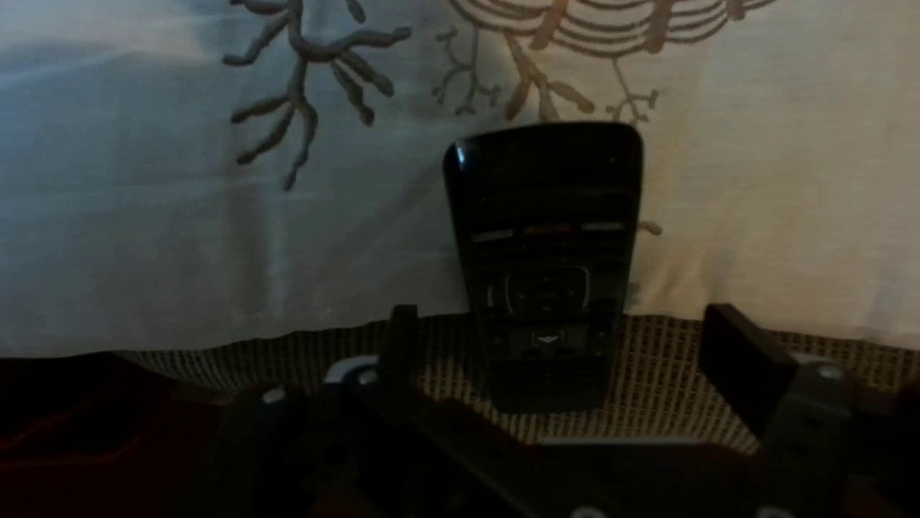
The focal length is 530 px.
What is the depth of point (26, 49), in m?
0.167
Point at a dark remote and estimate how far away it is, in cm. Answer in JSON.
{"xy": [544, 180], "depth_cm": 13.5}
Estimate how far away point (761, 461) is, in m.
0.079
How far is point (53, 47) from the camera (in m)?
0.167
